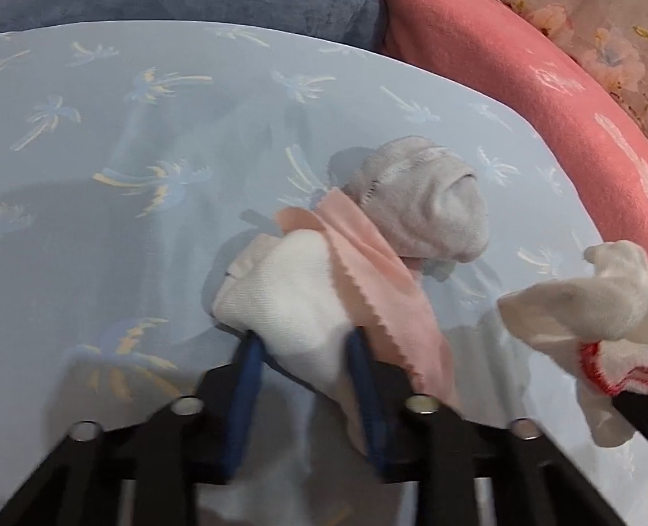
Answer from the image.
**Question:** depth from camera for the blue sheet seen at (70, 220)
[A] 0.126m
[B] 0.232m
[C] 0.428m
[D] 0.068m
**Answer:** A

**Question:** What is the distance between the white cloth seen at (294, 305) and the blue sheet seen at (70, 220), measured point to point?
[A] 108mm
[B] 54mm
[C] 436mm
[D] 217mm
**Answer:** A

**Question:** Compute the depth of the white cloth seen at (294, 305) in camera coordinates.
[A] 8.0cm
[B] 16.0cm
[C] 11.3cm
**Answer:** C

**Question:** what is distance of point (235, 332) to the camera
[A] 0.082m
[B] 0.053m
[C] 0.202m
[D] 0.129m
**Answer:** D

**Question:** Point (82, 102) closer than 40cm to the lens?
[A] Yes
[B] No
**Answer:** A

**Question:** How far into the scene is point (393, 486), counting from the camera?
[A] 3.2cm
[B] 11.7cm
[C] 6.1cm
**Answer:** B

